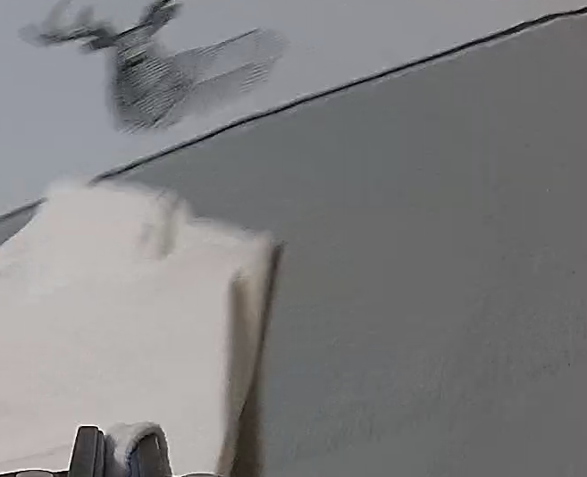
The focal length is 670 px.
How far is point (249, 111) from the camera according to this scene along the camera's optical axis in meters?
0.40

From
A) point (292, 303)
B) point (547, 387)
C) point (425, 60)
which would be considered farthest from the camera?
point (425, 60)

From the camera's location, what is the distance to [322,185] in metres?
0.35

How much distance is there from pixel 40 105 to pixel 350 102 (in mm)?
228

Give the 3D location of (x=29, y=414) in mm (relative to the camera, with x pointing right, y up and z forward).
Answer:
(-131, -88, 308)

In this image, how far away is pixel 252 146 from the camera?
380mm

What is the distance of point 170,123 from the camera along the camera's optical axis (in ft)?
1.33

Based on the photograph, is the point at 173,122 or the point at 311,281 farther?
the point at 173,122

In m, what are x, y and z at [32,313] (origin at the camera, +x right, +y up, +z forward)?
(-0.141, -0.040, 0.342)

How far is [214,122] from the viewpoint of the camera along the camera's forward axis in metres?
0.40

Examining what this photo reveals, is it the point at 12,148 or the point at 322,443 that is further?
the point at 12,148

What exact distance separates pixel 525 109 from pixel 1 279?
0.31 metres

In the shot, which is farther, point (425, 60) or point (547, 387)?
point (425, 60)

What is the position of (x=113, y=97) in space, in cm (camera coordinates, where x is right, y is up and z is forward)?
(-11.8, 9.7, 43.6)

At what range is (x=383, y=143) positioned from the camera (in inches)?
14.08

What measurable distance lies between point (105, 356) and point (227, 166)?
0.420 feet

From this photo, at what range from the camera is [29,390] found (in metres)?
0.32

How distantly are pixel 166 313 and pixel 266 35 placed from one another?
0.677 feet

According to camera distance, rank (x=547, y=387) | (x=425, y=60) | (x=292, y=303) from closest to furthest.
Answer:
(x=547, y=387) → (x=292, y=303) → (x=425, y=60)

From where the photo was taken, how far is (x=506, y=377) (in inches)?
10.88

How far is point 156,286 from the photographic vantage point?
1.088 feet

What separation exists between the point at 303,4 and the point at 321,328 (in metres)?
0.24

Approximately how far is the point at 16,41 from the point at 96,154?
18.6 cm
